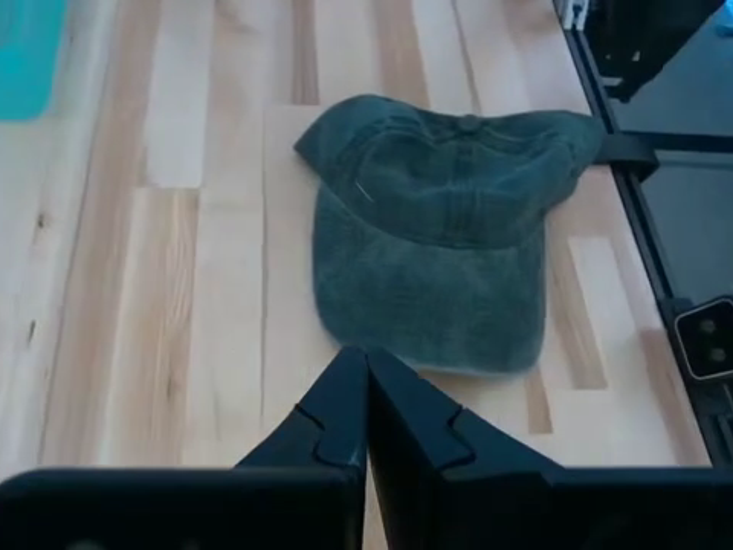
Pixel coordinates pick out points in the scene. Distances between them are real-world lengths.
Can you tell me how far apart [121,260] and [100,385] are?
8.1 centimetres

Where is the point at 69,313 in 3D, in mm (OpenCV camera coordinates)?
(-182, 24, 287)

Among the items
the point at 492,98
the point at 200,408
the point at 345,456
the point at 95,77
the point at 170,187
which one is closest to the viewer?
the point at 345,456

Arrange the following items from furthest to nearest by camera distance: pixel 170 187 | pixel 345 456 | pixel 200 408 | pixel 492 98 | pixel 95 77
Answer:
1. pixel 492 98
2. pixel 95 77
3. pixel 170 187
4. pixel 200 408
5. pixel 345 456

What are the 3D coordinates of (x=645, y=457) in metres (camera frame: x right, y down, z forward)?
(0.170, 0.112, 0.316)

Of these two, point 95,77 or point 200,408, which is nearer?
point 200,408

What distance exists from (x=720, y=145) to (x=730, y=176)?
13.9cm

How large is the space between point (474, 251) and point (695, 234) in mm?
1569

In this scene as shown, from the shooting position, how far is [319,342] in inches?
12.16

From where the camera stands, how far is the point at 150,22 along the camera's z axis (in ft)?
1.307

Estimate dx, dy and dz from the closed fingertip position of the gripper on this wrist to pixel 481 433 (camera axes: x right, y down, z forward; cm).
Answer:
(1.5, 0.1, -4.2)

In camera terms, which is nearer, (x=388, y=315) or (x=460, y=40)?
(x=388, y=315)

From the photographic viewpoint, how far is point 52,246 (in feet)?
0.992

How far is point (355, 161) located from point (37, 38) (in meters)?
0.239

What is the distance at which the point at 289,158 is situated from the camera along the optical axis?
1.196 ft

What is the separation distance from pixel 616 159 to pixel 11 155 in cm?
45.4

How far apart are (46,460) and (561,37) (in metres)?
0.529

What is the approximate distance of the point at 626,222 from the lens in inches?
15.49

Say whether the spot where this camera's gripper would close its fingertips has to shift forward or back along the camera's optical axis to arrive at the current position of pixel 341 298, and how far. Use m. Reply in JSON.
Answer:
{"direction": "forward", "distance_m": 0.195}

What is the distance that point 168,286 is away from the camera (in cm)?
30.6

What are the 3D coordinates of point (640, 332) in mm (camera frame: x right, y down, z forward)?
(187, 39, 354)

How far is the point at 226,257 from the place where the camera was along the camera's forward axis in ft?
1.055

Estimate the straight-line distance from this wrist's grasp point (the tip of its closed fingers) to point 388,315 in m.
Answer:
0.180

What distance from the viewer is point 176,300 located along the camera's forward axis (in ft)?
0.994

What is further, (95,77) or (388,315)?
(95,77)

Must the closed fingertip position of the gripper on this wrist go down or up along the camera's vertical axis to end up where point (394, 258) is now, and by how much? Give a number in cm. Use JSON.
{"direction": "up", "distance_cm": 3.0}

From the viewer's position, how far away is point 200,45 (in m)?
0.397
